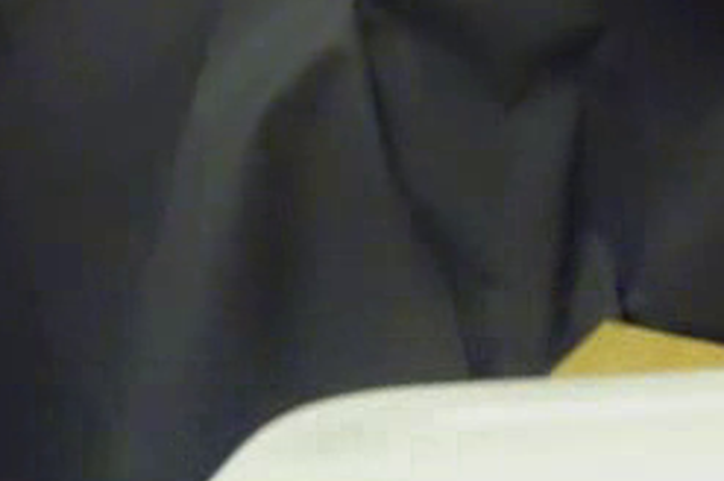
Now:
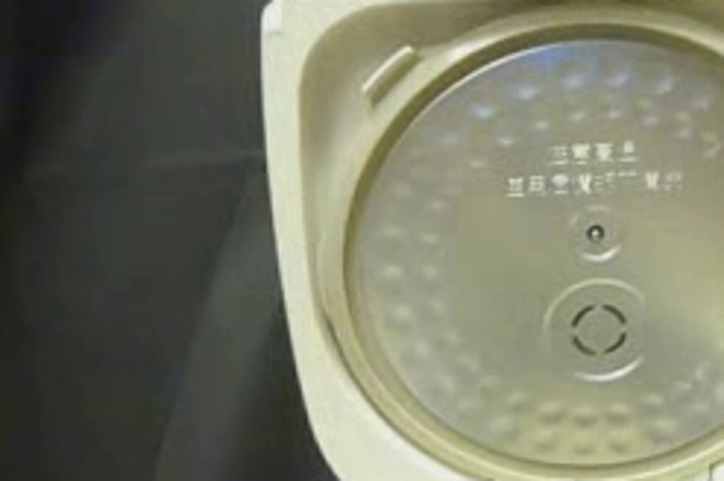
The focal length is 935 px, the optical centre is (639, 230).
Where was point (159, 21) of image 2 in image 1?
out of view
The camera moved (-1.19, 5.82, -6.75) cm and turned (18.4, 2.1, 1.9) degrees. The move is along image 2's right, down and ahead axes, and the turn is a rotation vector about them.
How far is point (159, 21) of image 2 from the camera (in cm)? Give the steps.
In image 1: out of view, so can't triangulate
Depth ≈ 67.0 cm
